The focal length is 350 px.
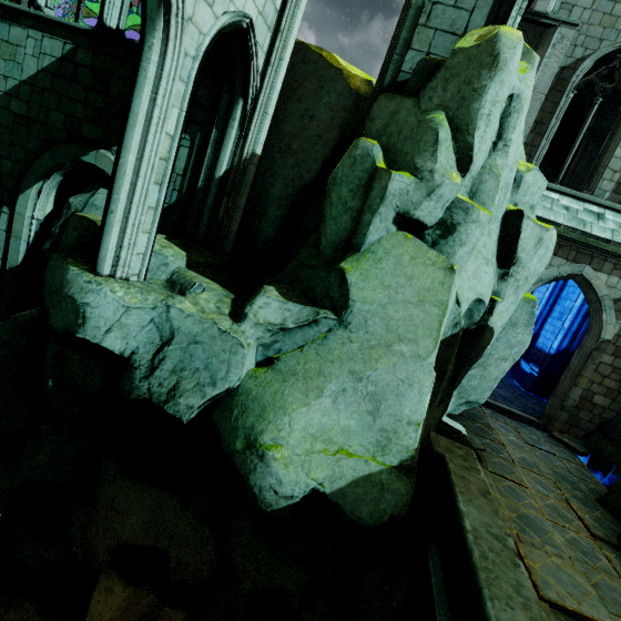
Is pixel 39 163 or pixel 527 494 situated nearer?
pixel 527 494

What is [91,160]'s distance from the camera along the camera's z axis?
9.00 m

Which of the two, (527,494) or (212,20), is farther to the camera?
(527,494)

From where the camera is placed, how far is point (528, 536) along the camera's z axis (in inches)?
250

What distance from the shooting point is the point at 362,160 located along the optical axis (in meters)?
6.04

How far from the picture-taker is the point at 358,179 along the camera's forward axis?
20.0 ft

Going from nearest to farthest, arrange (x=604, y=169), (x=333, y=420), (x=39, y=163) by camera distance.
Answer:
(x=333, y=420), (x=39, y=163), (x=604, y=169)

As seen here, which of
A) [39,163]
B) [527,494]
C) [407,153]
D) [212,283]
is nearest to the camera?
[407,153]

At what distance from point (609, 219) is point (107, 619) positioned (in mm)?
16646

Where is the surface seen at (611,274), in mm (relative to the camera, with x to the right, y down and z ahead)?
(9361, -1120, 11023)

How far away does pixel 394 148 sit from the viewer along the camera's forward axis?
613 centimetres

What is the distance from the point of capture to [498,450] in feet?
30.8

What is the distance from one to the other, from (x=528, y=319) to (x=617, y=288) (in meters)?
4.38

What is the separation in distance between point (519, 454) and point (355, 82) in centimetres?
1043

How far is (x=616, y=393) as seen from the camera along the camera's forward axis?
11.5 m

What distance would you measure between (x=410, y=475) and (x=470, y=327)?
157 inches

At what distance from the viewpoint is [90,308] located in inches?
226

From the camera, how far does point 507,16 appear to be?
6.54 metres

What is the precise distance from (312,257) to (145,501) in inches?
250

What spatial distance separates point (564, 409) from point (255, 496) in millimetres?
11362

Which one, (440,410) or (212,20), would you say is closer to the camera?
(212,20)

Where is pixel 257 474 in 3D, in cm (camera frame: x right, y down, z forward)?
(-79, 244, 532)

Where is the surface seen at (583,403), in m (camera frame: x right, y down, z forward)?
(9.06, 3.07, 11.78)
